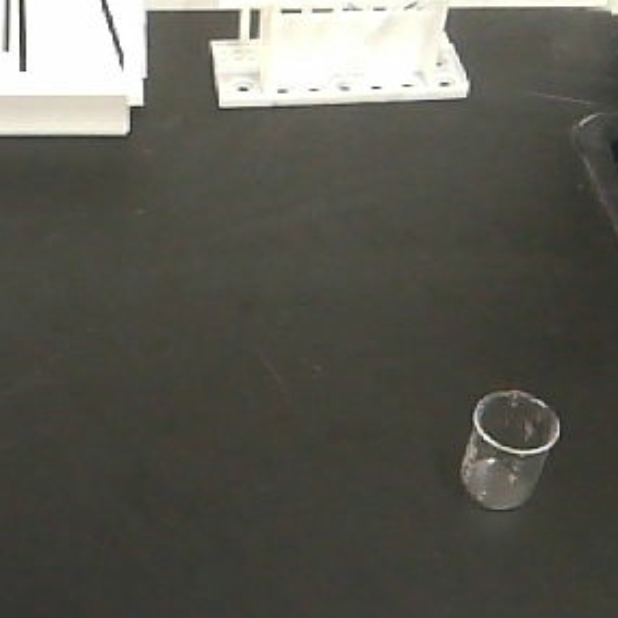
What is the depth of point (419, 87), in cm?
92.7
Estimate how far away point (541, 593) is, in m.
0.602
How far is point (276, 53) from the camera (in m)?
0.920
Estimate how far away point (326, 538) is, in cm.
63.1
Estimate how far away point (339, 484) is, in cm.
65.7
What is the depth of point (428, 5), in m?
0.876
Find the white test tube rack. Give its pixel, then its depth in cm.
(302, 40), 91.6 cm
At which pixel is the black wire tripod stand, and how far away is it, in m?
(22, 44), 0.967 m
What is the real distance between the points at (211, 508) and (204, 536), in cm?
2.5
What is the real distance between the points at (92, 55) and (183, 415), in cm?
44.3
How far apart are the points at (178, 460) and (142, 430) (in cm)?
3.5
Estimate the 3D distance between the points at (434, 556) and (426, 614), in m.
0.039
